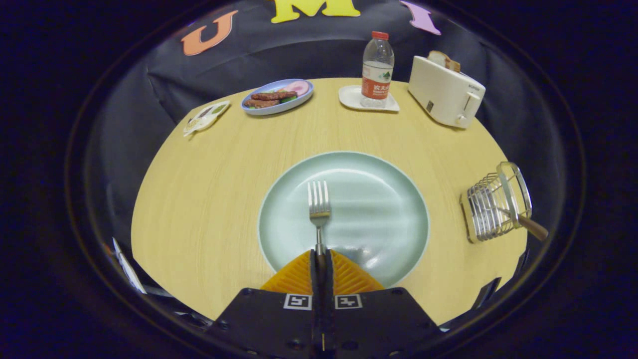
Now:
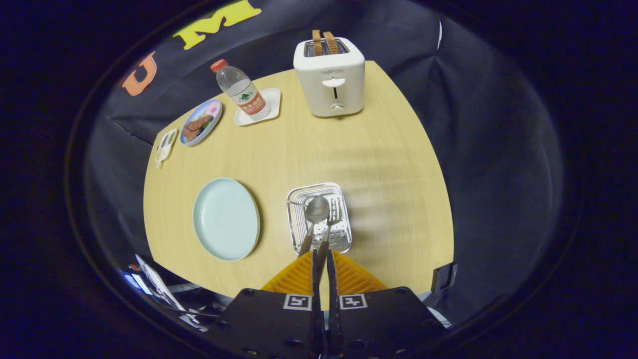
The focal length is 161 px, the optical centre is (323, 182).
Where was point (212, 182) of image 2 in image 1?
[326, 156]
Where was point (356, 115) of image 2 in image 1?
[464, 131]
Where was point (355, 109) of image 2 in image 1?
[466, 126]
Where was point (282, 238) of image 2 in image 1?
[442, 246]
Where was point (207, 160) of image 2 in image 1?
[294, 134]
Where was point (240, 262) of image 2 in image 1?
hidden
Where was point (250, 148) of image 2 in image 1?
[377, 133]
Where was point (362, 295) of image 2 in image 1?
on the gripper
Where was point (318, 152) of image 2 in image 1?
[452, 153]
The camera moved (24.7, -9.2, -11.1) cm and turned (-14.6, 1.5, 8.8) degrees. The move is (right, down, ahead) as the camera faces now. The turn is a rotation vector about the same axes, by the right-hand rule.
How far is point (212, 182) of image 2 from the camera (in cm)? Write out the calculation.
Match in image 1: (326, 156)
Lens distortion: too large to triangulate
Depth ≈ 31.0 cm
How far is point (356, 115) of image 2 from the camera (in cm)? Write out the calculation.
Match in image 1: (464, 131)
Lens distortion: too large to triangulate
Depth ≈ 34.3 cm
